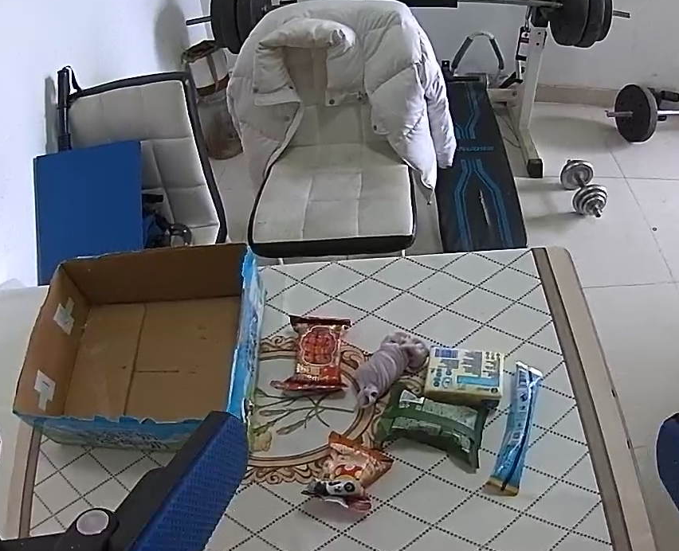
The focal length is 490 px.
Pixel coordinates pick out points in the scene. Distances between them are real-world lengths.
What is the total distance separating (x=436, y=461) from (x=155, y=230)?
37.76 inches

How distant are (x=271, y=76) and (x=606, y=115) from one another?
1754mm

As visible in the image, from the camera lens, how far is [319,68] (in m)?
1.225

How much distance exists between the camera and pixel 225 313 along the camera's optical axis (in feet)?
2.282

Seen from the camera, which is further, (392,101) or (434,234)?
(434,234)

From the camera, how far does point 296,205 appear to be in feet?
4.128

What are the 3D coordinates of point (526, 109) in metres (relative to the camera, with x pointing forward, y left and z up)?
(1.903, -0.776, 0.724)

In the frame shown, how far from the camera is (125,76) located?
1424mm

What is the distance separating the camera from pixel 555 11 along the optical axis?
1508 millimetres

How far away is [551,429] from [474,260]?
280 millimetres

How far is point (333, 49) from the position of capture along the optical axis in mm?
1162

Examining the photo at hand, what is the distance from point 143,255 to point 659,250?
1.687 meters

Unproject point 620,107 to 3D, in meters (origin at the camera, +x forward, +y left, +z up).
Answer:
(1.927, -1.285, 0.815)

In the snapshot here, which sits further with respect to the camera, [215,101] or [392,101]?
[215,101]

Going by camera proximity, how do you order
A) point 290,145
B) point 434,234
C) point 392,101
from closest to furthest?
1. point 392,101
2. point 290,145
3. point 434,234

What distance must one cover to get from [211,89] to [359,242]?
119.3 cm

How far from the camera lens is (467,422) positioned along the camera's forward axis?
53.3cm

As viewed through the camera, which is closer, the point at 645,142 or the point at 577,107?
the point at 645,142

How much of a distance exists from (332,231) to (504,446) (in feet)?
2.509

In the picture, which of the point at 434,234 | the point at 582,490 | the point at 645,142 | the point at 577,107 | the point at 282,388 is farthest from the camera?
the point at 577,107

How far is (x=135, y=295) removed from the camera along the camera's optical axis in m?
0.720

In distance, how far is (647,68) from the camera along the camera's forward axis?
1958 millimetres

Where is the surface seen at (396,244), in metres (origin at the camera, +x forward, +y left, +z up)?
(1.175, -0.137, 0.074)
